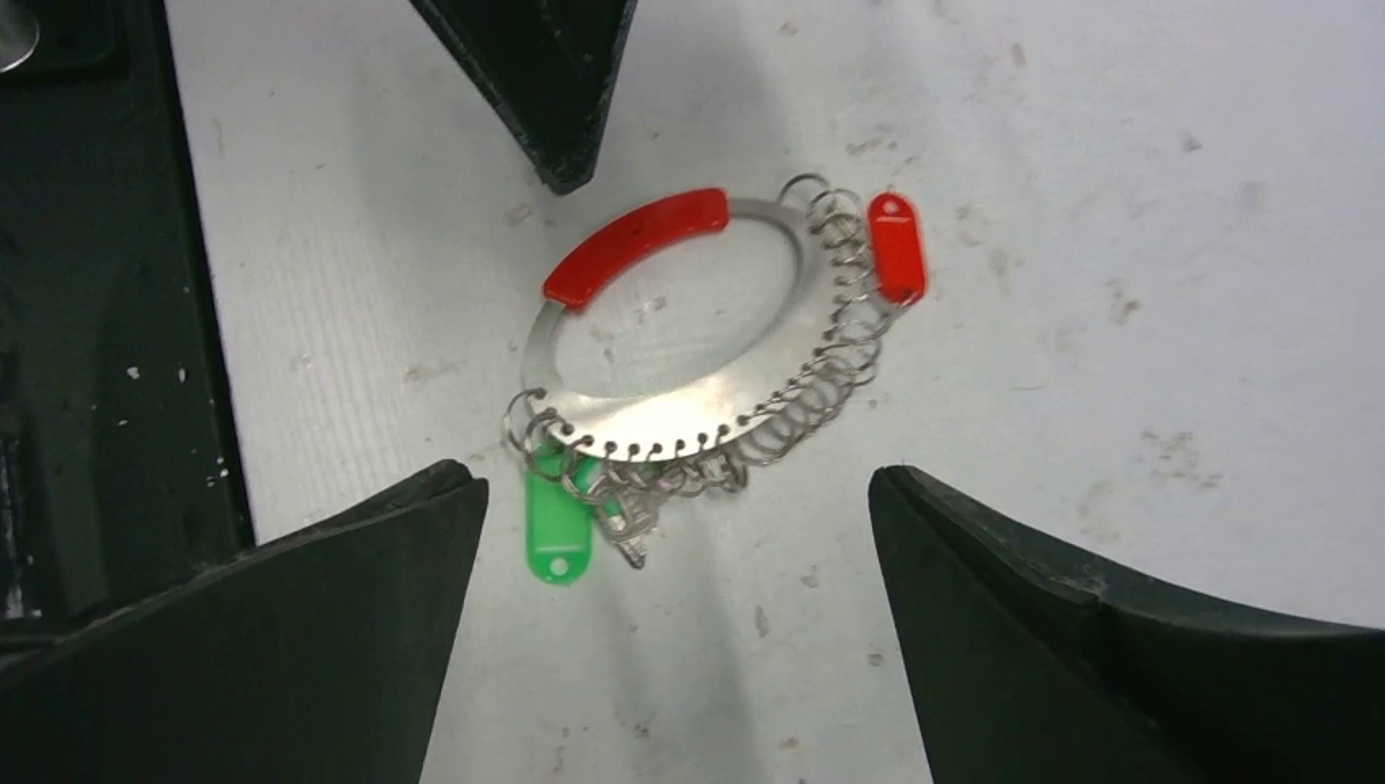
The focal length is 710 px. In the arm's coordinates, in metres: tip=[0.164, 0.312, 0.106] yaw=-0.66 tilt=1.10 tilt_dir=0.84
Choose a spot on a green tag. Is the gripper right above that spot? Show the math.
Green tag: at (561, 515)
Where the gripper would land: (632, 507)
Error right in the picture: about -0.024 m
Error up in the picture: about -0.003 m
Picture right, in the arm's axes = (cos(yaw), sin(yaw)) = (cos(-0.66), sin(-0.66)) = (0.790, -0.613)
Picture up, in the arm's axes = (-sin(yaw), cos(yaw)) = (0.613, 0.790)
Move = error right * picture right + error up * picture up = -0.024 * (0.790, -0.613) + (-0.003) * (0.613, 0.790) = (-0.021, 0.012) m
Target = tip + move = (0.164, 0.312) + (-0.021, 0.012) = (0.143, 0.324) m
Length of the move = sqrt((-0.021)^2 + 0.012^2) = 0.024 m
Lined up (within 0.02 m)? 0.024 >= 0.02, so no
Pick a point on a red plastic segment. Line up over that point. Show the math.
Red plastic segment: at (685, 216)
Where the gripper would land: (632, 507)
Error right in the picture: about 0.018 m
Error up in the picture: about 0.110 m
Picture right, in the arm's axes = (cos(yaw), sin(yaw)) = (cos(-0.66), sin(-0.66)) = (0.790, -0.613)
Picture up, in the arm's axes = (-sin(yaw), cos(yaw)) = (0.613, 0.790)
Move = error right * picture right + error up * picture up = 0.018 * (0.790, -0.613) + 0.110 * (0.613, 0.790) = (0.082, 0.076) m
Target = tip + move = (0.164, 0.312) + (0.082, 0.076) = (0.246, 0.388) m
Length of the move = sqrt(0.082^2 + 0.076^2) = 0.112 m
Lined up before moving (within 0.02 m)? 0.112 >= 0.02, so no
